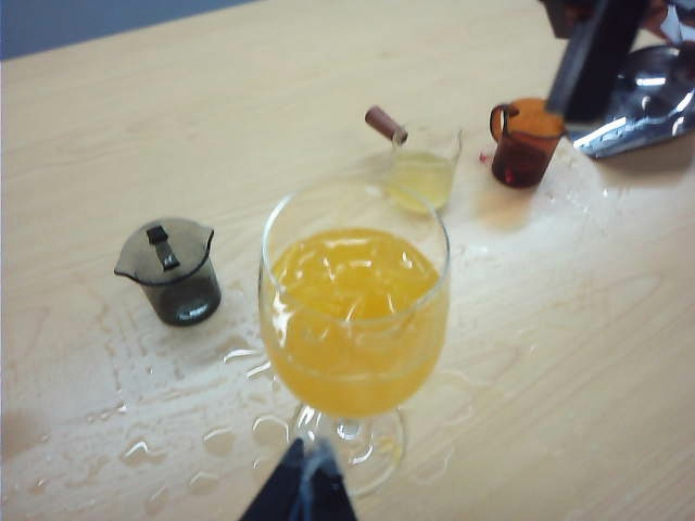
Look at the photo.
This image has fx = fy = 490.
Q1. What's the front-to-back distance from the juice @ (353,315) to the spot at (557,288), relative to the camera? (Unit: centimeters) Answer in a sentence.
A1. With the juice @ (353,315) set to zero depth, the spot at (557,288) sits at 21.5 cm.

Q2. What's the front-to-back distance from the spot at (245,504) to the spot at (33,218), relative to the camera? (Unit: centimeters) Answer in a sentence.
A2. With the spot at (245,504) set to zero depth, the spot at (33,218) sits at 13.3 cm.

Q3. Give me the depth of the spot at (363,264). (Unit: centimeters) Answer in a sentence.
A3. From the viewpoint of this photo, the spot at (363,264) is 20.4 cm away.

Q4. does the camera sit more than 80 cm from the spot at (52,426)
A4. nope

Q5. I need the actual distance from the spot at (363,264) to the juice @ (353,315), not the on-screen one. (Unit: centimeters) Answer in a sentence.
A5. Measured in 3D, the distance from the spot at (363,264) to the juice @ (353,315) is 2.5 cm.

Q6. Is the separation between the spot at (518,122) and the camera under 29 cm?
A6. nope

